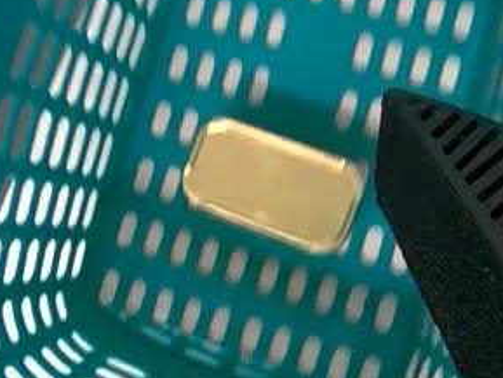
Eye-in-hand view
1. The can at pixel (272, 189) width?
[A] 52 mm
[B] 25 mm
A
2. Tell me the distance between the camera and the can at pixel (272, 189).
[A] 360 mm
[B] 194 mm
A
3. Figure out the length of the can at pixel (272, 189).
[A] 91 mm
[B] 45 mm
A
